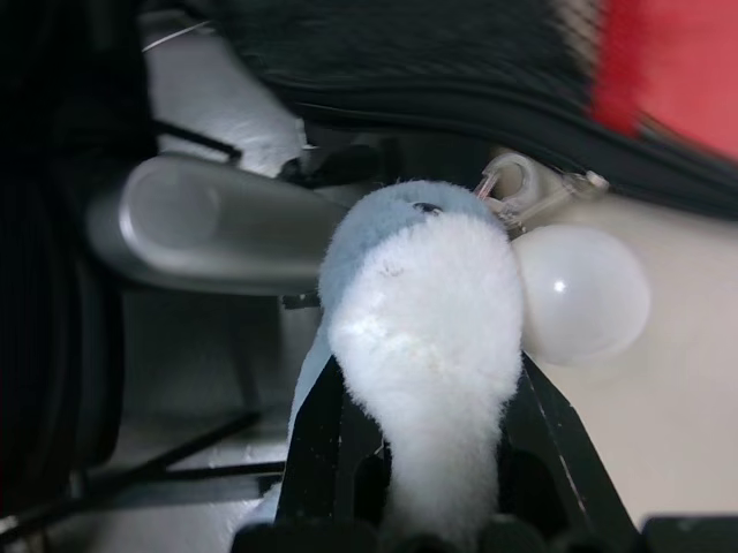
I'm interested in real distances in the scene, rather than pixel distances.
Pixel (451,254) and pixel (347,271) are 1.6 cm apart.
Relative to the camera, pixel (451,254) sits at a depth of 6.7 cm.
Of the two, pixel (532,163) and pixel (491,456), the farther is pixel (532,163).
